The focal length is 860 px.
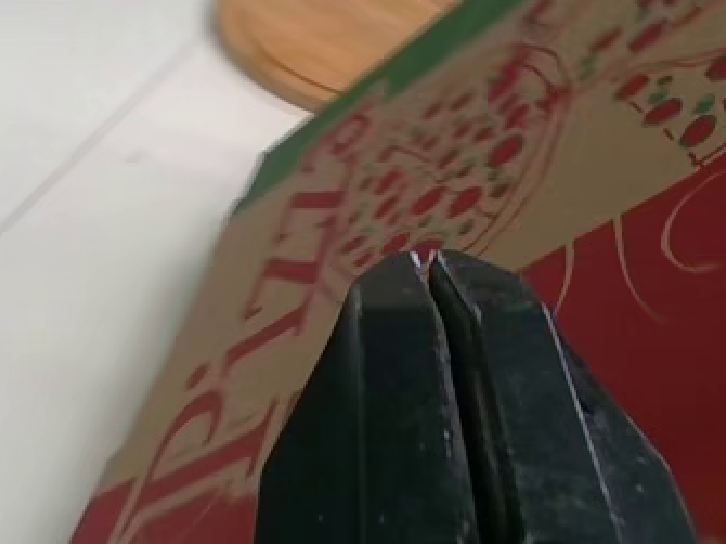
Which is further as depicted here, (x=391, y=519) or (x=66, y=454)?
(x=66, y=454)

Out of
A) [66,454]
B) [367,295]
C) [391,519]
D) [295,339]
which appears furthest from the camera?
[66,454]

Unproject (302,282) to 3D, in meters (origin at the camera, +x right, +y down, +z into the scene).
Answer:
(-0.016, 0.003, 0.224)

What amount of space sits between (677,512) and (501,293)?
0.083 feet

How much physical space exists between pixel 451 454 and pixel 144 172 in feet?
1.131

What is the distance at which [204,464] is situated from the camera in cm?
20.0

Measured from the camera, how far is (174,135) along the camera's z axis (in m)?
0.413

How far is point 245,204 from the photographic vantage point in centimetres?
30.5

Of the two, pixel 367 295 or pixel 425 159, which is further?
pixel 425 159

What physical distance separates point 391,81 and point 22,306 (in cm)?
16.4

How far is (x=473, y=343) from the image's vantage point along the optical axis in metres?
0.075

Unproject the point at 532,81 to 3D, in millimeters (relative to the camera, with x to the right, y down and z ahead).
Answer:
(38, -43, 190)

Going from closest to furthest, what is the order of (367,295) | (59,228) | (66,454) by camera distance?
(367,295) < (66,454) < (59,228)

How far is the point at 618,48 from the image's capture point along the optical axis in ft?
0.552

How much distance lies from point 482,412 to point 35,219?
1.044ft

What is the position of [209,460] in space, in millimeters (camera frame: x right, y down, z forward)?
(-35, 43, 201)

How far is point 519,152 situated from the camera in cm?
17.7

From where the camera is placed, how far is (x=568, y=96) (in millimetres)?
174

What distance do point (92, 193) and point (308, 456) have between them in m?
0.325

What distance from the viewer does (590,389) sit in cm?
7.2

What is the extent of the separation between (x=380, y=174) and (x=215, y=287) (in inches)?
3.24

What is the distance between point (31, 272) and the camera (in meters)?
0.331

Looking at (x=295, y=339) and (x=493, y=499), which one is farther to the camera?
(x=295, y=339)
